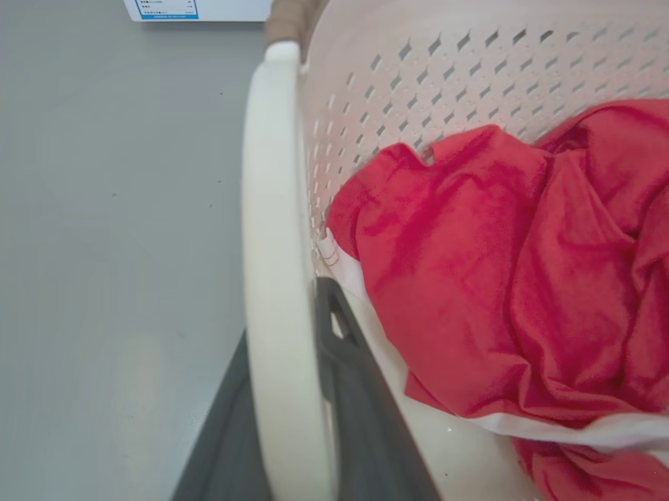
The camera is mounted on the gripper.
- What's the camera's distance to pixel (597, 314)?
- 20.1 centimeters.
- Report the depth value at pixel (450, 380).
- 19.2 centimeters.
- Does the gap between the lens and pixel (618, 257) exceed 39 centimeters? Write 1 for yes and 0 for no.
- 0
